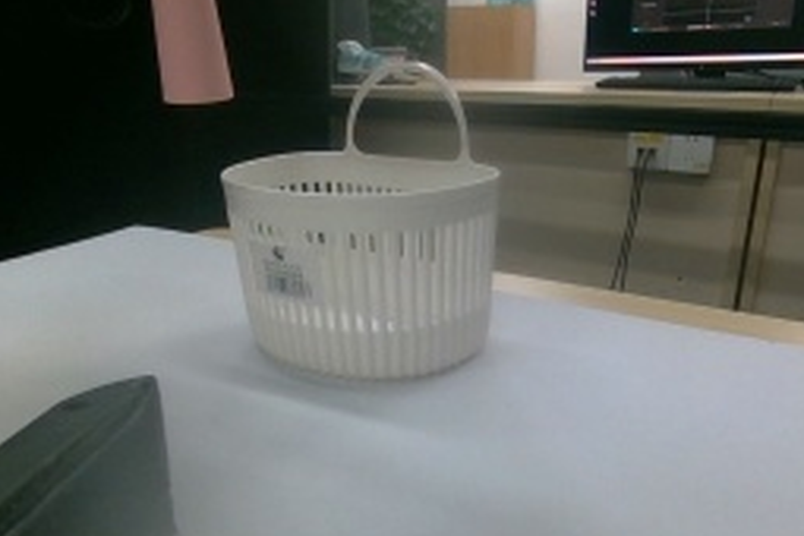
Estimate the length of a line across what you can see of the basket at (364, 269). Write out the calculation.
True span ≈ 14.2 cm
Opposite edges: (226, 202), (497, 218)
Span in pixels = √((497 - 226)² + (218 - 202)²) = 271 px
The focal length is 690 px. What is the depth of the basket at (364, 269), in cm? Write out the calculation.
Depth = focal length · true span / span in pixels = 690 · 14.2 / 271 = 36.2 cm
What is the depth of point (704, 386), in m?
0.35
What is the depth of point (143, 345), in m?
0.42
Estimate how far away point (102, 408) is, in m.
0.08
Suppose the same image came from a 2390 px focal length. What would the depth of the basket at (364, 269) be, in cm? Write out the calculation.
Depth = focal length · true span / span in pixels = 2390 · 14.2 / 271 = 125.2 cm
